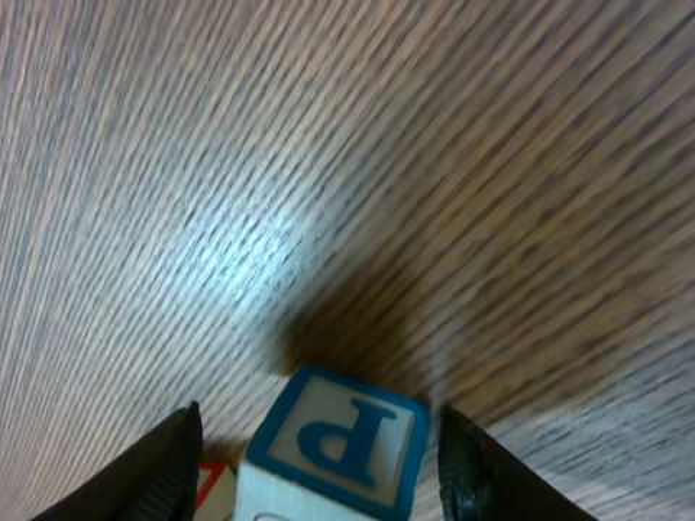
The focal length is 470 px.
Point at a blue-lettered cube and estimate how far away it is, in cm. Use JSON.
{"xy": [339, 443], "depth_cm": 8.4}
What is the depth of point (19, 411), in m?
0.158
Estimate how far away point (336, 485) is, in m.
0.077
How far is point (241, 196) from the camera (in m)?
0.092
